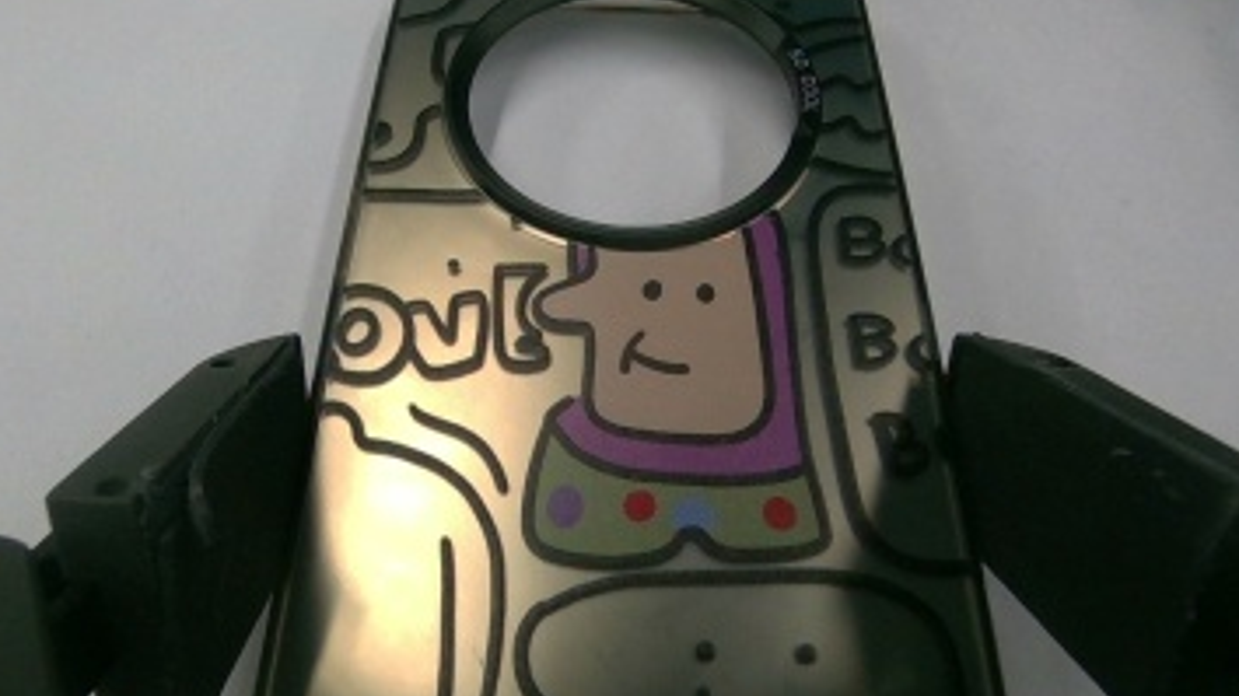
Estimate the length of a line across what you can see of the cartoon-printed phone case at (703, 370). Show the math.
True size ≈ 6.9 cm
Edges: (320, 370), (936, 370)
Apparent size = 936 - 320 = 616 px
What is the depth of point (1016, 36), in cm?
13.6
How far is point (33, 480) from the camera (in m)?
0.10
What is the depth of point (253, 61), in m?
0.14
